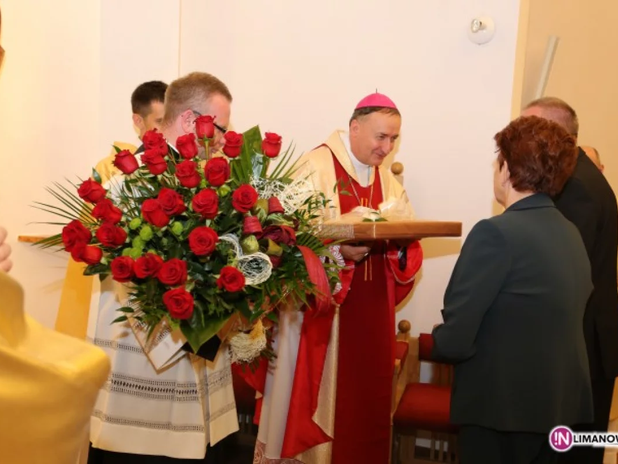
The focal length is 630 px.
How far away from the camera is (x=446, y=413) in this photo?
3885 mm

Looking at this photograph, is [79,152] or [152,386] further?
[79,152]

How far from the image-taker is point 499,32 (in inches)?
176

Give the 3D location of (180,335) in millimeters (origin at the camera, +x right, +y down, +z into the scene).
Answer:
(-485, 389, 2383)

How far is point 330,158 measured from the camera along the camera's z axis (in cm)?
406

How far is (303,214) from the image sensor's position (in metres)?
2.36

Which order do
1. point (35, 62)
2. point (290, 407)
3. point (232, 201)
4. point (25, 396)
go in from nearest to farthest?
point (25, 396) < point (232, 201) < point (290, 407) < point (35, 62)

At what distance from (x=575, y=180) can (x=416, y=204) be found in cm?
181

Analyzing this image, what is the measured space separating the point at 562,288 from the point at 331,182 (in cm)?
191

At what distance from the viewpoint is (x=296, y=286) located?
2.24 metres

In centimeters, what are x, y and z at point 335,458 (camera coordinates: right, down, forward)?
(16, 138, 385)

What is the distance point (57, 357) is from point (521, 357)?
1.79m

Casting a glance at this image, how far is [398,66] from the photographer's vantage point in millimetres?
4772

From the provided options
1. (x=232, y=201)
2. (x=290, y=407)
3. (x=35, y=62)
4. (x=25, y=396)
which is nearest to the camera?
(x=25, y=396)

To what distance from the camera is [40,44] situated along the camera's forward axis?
436 cm

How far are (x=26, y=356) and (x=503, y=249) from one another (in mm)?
1766

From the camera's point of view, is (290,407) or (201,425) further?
(290,407)

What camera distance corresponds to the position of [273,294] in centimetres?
220

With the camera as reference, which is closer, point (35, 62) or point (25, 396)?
point (25, 396)

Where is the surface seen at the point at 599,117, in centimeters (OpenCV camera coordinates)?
(310, -123, 673)

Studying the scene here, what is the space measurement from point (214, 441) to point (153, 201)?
112 cm

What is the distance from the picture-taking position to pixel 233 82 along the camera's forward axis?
203 inches

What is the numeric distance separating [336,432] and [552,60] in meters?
3.76
